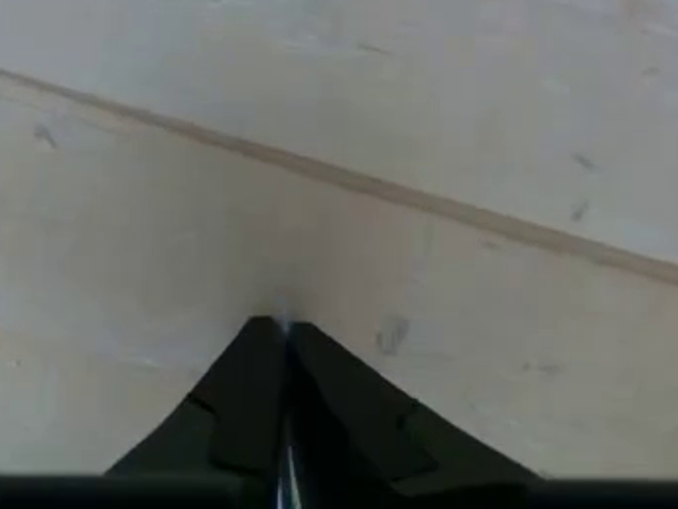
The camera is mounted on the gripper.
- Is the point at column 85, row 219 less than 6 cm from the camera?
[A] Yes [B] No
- B
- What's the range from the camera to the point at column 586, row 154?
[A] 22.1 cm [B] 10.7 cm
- B
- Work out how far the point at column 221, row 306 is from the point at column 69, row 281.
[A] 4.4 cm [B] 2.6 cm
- B
